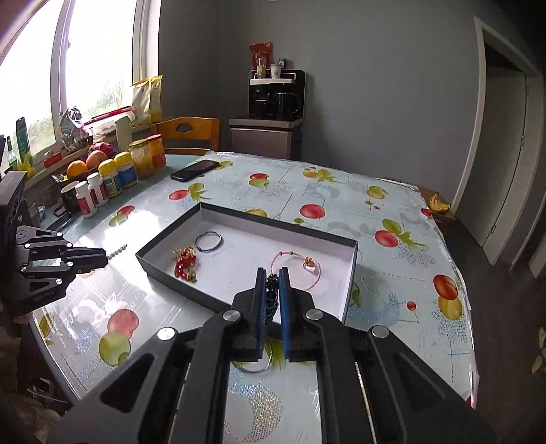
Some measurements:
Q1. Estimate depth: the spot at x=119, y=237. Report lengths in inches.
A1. 14.0 inches

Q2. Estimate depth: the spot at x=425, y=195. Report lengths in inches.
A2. 44.4 inches

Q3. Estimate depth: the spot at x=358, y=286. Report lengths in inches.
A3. 11.0 inches

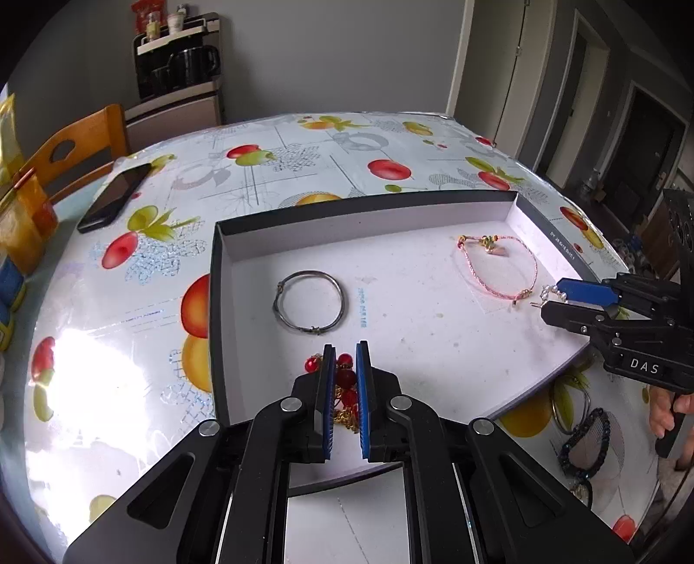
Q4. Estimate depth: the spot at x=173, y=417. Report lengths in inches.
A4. 4.8 inches

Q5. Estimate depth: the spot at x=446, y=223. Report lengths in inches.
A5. 9.4 inches

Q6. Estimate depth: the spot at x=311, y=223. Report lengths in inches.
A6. 7.7 inches

